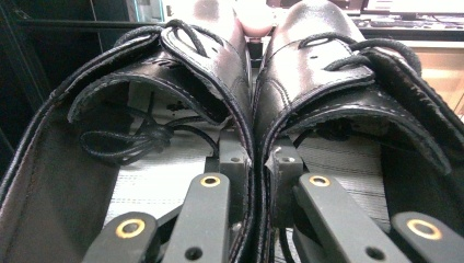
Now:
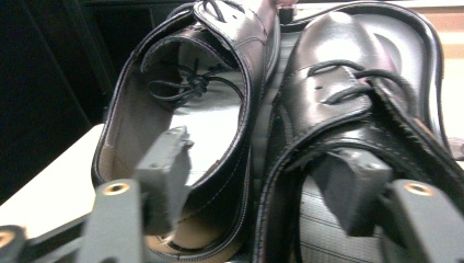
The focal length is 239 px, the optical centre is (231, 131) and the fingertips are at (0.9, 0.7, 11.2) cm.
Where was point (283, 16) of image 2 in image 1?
[253, 51]
